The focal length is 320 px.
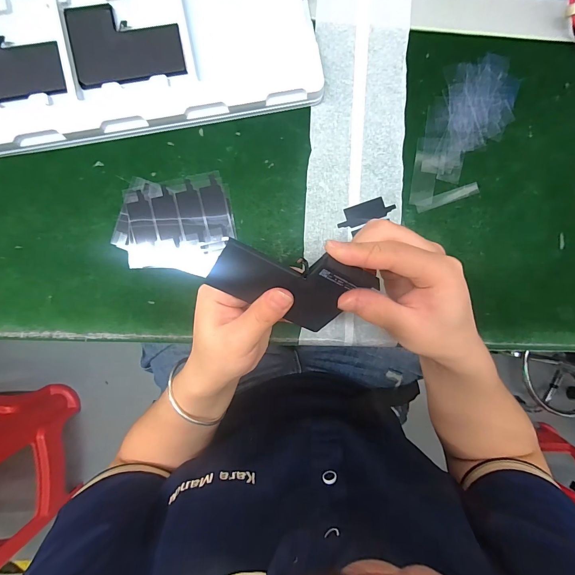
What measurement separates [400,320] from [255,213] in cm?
16.3

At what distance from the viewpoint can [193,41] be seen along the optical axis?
0.269 m

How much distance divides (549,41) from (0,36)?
0.488 metres

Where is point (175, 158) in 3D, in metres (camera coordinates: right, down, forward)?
(-0.101, -0.118, 0.287)

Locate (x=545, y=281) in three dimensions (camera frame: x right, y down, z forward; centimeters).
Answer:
(25.2, -0.6, 30.5)

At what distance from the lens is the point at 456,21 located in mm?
296

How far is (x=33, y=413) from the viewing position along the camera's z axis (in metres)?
0.885

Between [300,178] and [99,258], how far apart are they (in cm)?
19.5

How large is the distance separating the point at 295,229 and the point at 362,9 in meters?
0.213

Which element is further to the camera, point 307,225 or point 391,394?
point 391,394

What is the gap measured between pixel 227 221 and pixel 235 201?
0.019m

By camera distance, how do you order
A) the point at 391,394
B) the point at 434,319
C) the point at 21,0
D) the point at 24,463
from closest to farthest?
the point at 434,319 → the point at 21,0 → the point at 391,394 → the point at 24,463

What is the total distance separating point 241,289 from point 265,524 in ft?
0.529

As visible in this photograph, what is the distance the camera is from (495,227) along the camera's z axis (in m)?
0.302

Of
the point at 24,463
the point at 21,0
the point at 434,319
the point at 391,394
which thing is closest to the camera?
the point at 434,319

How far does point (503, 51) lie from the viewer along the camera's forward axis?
11.69 inches

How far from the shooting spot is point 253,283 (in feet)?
0.660

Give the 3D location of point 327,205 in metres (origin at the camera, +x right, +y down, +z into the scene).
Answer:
(0.038, -0.078, 0.295)

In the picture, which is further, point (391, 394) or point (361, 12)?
point (391, 394)

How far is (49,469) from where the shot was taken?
0.877 meters

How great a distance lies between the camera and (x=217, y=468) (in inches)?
10.04

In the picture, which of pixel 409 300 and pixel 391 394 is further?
pixel 391 394

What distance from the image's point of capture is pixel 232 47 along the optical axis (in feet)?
0.893
